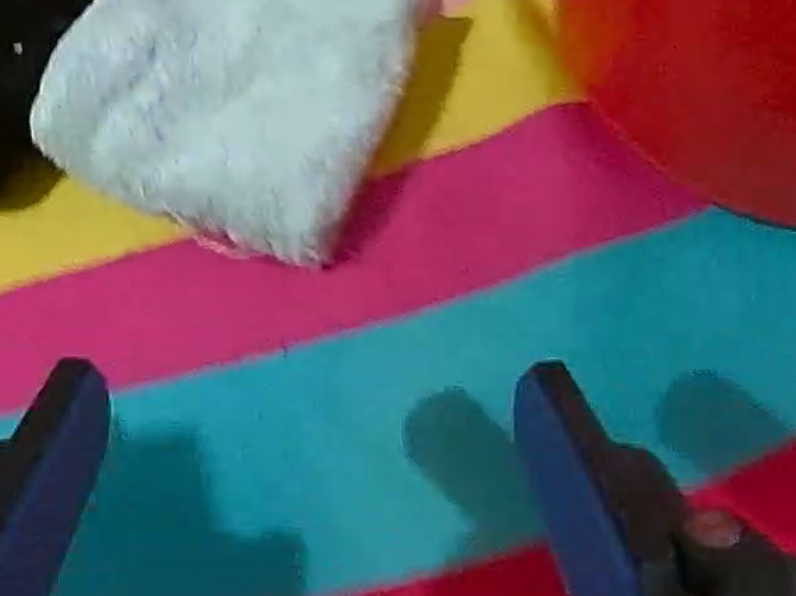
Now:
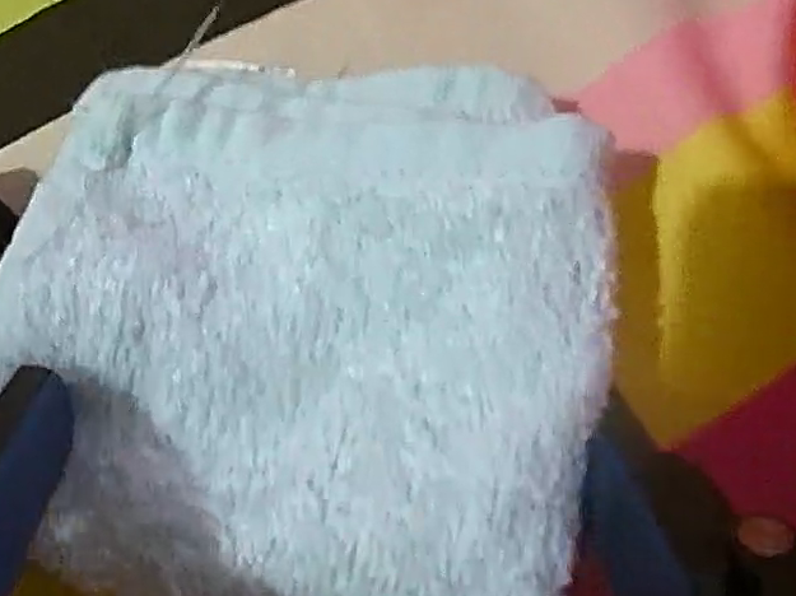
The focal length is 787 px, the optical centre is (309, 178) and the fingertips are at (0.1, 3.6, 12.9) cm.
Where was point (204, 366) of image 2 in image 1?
[181, 76]
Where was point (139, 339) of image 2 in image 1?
[150, 57]
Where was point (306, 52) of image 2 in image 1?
out of view
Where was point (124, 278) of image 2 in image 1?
[148, 25]
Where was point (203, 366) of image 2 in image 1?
[181, 76]
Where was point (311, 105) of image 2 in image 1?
out of view
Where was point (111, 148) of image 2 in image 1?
out of view
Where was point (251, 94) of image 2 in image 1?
out of view
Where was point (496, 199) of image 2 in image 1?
[348, 16]
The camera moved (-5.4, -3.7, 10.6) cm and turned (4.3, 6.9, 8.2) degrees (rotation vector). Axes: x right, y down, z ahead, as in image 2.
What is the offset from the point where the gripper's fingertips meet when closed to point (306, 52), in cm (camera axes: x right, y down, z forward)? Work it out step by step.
Match in image 1: out of view, so can't triangulate
Depth: about 17.8 cm
Right of the camera = (x - centre x) * depth / focal length = (306 - 309) * 17.8 / 787 = -0.1 cm
Down from the camera = (y - centre y) * depth / focal length = (52 - 178) * 17.8 / 787 = -2.8 cm
From the fingertips = (right, down, depth) - fingertips = (-0.1, -2.8, 17.8) - (0.1, 3.6, 12.9) = (-0.2, -6.4, 4.9) cm
Between the fingers? no
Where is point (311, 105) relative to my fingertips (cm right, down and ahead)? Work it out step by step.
Match in image 1: out of view, so can't triangulate
Depth: about 13.0 cm
Right of the camera = (x - centre x) * depth / focal length = (311 - 309) * 13.0 / 787 = 0.0 cm
Down from the camera = (y - centre y) * depth / focal length = (105 - 178) * 13.0 / 787 = -1.2 cm
From the fingertips = (right, down, depth) - fingertips = (0.0, -1.2, 13.0) - (0.1, 3.6, 12.9) = (-0.1, -4.8, 0.1) cm
Between the fingers? no
